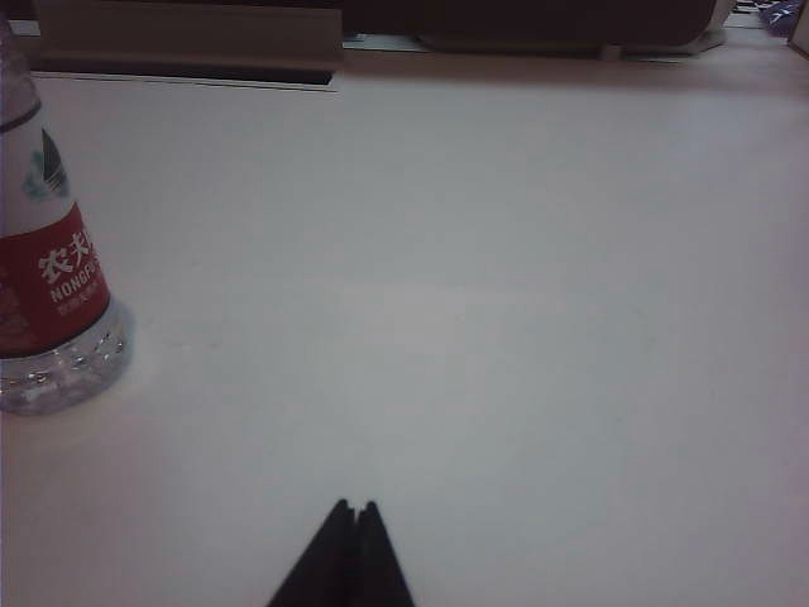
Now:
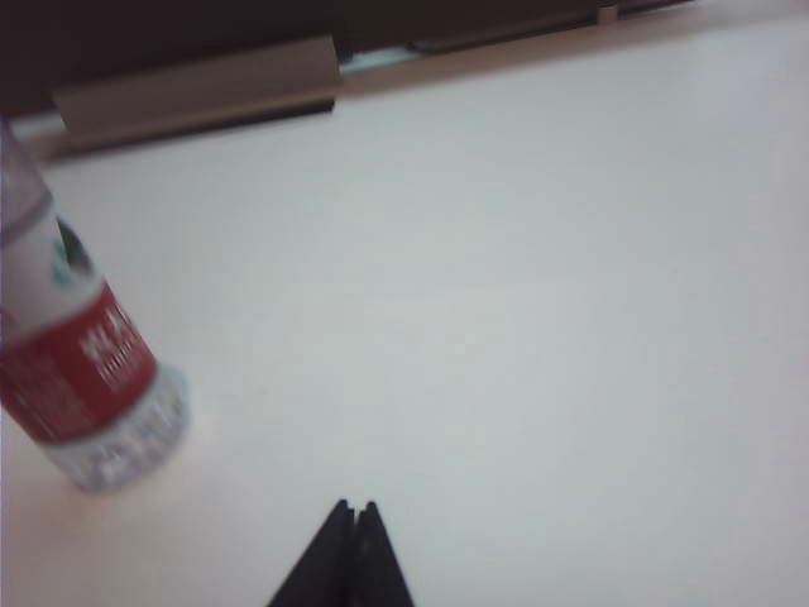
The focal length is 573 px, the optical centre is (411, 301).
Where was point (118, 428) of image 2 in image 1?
[55, 353]
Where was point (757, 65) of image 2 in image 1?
[737, 136]
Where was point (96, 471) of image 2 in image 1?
[19, 393]
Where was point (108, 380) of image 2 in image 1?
[58, 302]
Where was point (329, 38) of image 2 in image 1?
[338, 15]
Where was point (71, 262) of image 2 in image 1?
[47, 177]
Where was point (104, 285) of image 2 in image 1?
[74, 206]
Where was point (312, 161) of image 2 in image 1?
[300, 129]
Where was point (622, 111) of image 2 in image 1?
[607, 151]
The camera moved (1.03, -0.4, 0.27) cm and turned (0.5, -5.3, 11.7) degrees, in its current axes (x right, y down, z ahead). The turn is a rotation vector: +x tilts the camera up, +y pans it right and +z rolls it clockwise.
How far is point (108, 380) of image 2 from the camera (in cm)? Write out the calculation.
Same point in image 1: (58, 302)
Lens distortion: small
Without the rotation = (58, 302) rotated by (-0.5, 5.3, -11.7) degrees = (134, 370)
Parallax in x = 134 − 108 = 26 px
Pixels from centre = 134 − 411 = -277 px
Depth = (focal length × move right − pixels from centre × move ahead) / parallax = (573 × 1.03 − (-277) × 0.27) / 26 = (590.19 − (-74.79)) / 26 = 664.98 / 26 = 25.6 cm
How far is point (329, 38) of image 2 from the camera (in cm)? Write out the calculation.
Same point in image 1: (338, 15)
Lens distortion: small
Without the rotation = (338, 15) rotated by (-0.5, 5.3, -11.7) degrees = (336, 40)
Parallax in x = 336 − 329 = 7 px, too small to triangulate
Depth ≈ 68.0 cm
